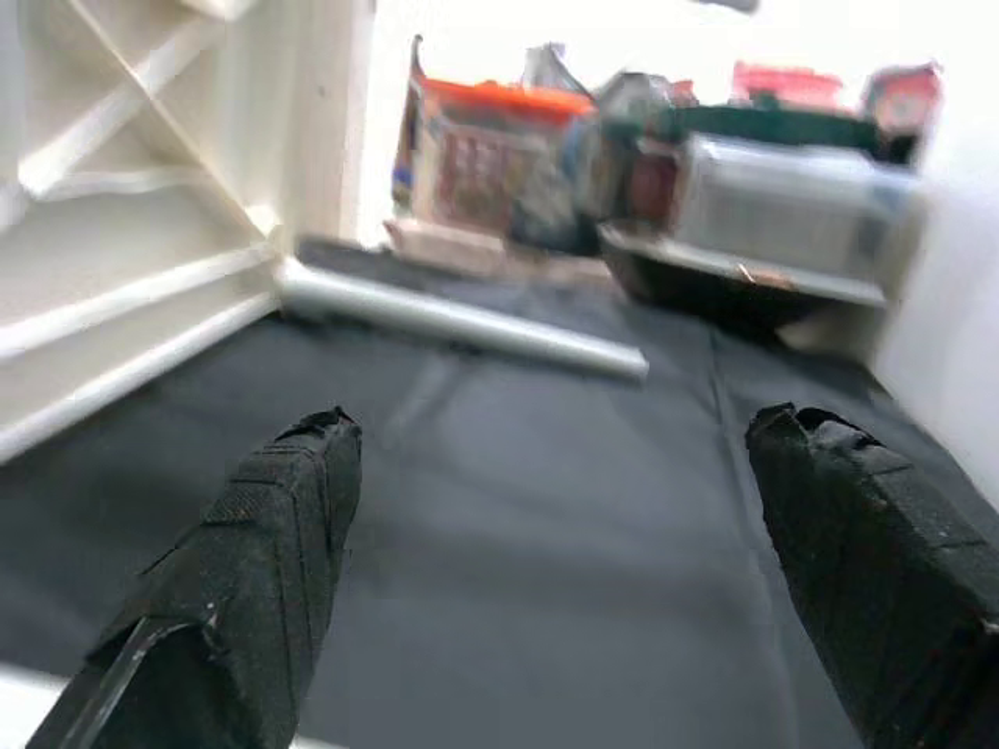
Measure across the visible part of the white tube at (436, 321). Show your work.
Actual size ~ 36.8 cm
Opposite edges: (278, 281), (644, 375)
Size in the image = sqrt((644 - 278)**2 + (375 - 281)**2) = 378 px
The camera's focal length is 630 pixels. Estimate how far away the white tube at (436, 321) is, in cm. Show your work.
Distance from the camera = focal length * actual size / size in the image = 630 * 36.8 / 378 = 61.3 cm
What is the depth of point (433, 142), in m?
1.24
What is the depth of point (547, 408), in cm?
51.4
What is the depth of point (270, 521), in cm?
7.0
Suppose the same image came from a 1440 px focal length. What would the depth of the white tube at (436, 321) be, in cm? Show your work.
Distance from the camera = focal length * actual size / size in the image = 1440 * 36.8 / 378 = 140.2 cm
